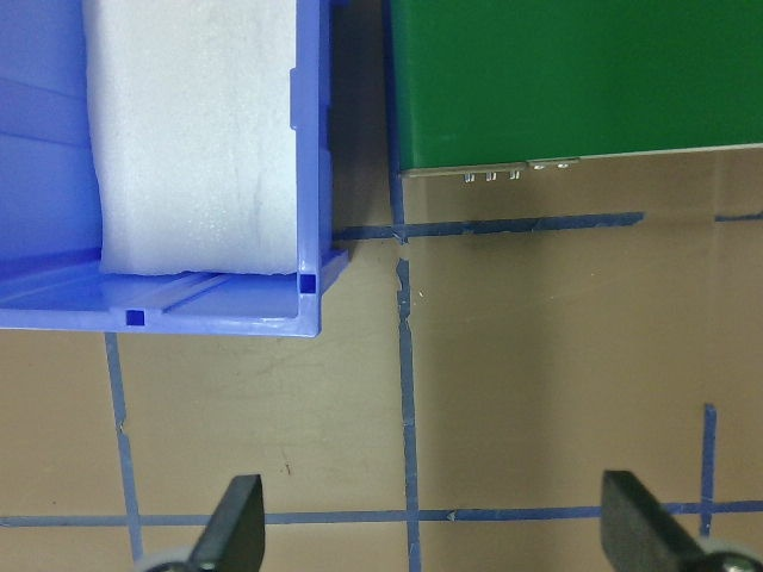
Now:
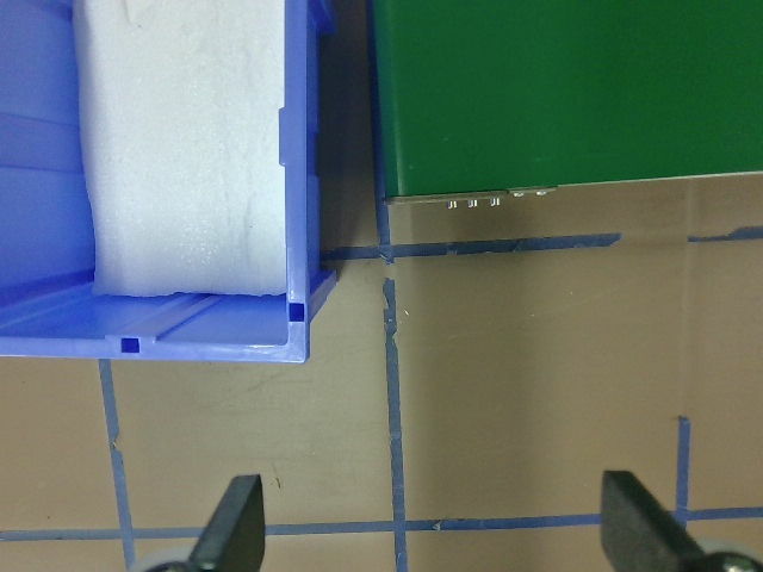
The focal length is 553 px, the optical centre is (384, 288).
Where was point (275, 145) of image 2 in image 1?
[287, 117]
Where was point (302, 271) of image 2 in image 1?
[314, 241]
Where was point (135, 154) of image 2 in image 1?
[143, 128]
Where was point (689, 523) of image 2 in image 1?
[714, 516]
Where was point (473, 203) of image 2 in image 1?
[492, 176]
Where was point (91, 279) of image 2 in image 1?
[98, 257]
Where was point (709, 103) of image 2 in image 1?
[741, 69]
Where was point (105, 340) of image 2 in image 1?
[110, 312]
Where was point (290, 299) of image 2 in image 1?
[301, 270]
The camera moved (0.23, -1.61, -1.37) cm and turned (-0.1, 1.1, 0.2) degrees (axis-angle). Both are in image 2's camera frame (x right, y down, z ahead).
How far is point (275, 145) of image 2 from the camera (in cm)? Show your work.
Same point in image 1: (287, 117)
Lens distortion: small
Corrected for the turn = (287, 117) rotated by (0.1, -1.1, -0.2) degrees = (275, 116)
Shift in y = 116 − 145 = -29 px
Pixels from centre = 116 − 288 = -172 px
Depth = (focal length × move down − pixels from centre × move ahead) ÷ shift = (553 × (-1.61) − (-172) × (-1.37)) ÷ (-29) = (-890.33 − 235.64) ÷ (-29) = -1125.97 ÷ (-29) = 38.8 cm
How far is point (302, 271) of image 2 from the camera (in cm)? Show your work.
Same point in image 1: (314, 241)
Lens distortion: small
Corrected for the turn = (314, 241) rotated by (0.1, -1.1, -0.2) degrees = (303, 240)
Shift in y = 240 − 271 = -31 px
Pixels from centre = 240 − 288 = -48 px
Depth = (focal length × move down − pixels from centre × move ahead) ÷ shift = (553 × (-1.61) − (-48) × (-1.37)) ÷ (-31) = (-890.33 − 65.76) ÷ (-31) = -956.09 ÷ (-31) = 30.8 cm
